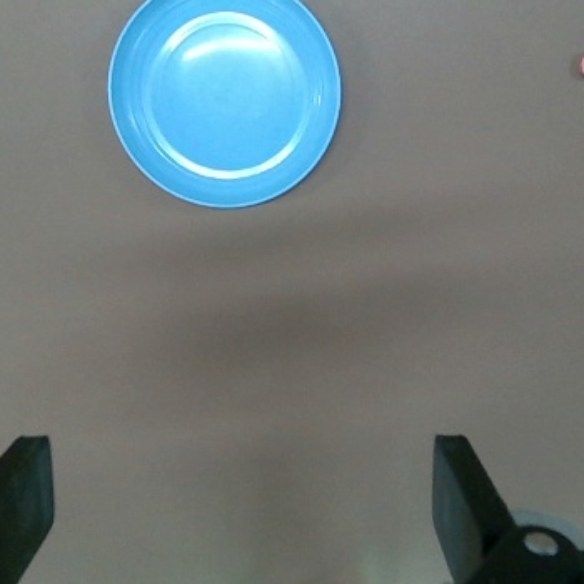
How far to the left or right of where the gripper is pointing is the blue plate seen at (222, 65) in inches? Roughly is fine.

left 2 in

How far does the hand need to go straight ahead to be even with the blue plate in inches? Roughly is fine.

around 16 in

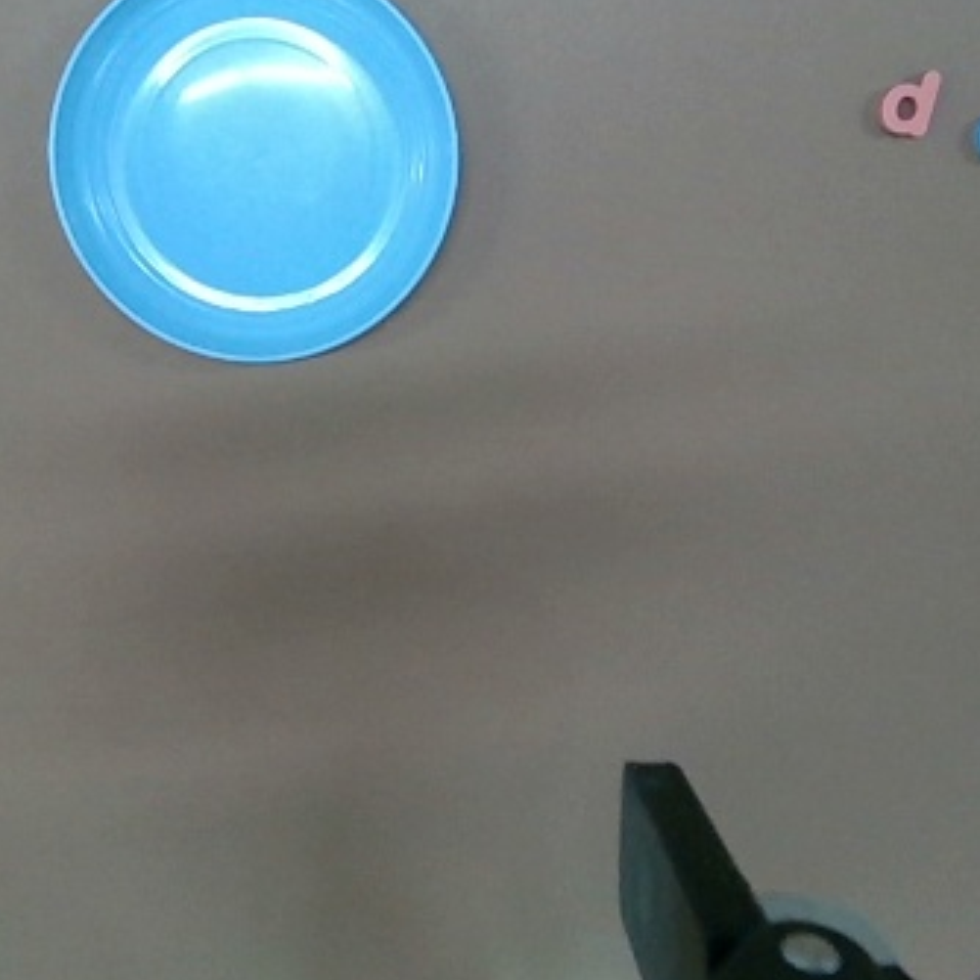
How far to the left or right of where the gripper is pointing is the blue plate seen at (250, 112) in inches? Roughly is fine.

left 2 in

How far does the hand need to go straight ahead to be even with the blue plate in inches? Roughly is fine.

around 16 in

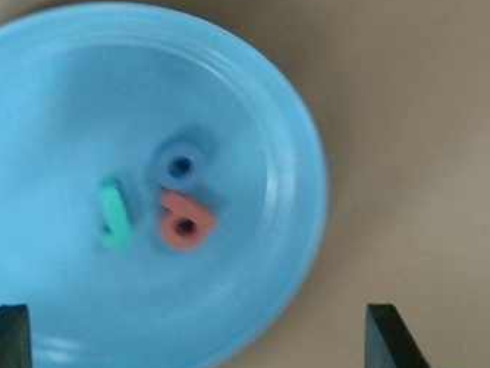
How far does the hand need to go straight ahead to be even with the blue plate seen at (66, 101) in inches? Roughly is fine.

around 4 in

